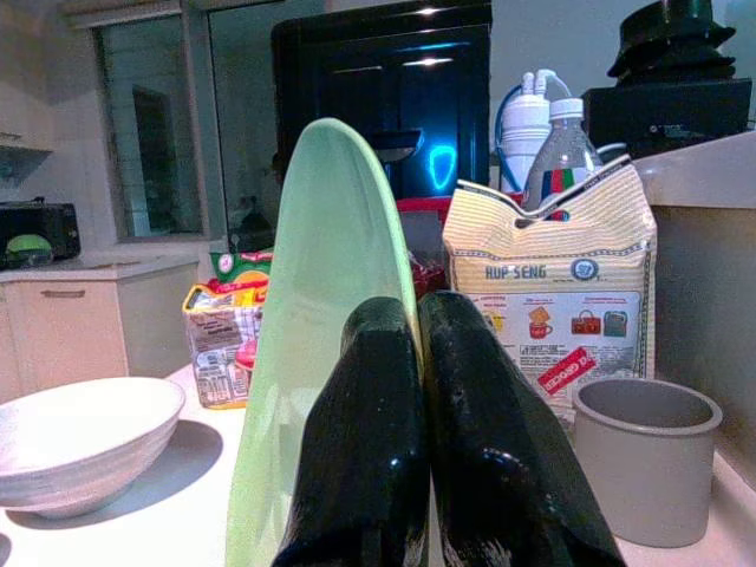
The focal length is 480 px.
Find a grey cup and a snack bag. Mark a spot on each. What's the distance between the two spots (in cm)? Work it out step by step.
Grey cup: pixel (644, 454), depth ≈ 28.1 cm
Snack bag: pixel (549, 285), depth ≈ 35.1 cm
Gap in the image plane ≈ 10.4 cm
Depth gap = 35.1 - 28.1 = 7.0 cm
Straight-line distance = √(gap in the image plane² + depth gap²) = √(10.4² + 7.0²) = 12.5 cm
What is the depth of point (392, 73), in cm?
61.2
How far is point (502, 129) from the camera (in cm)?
62.5
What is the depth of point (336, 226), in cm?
18.0
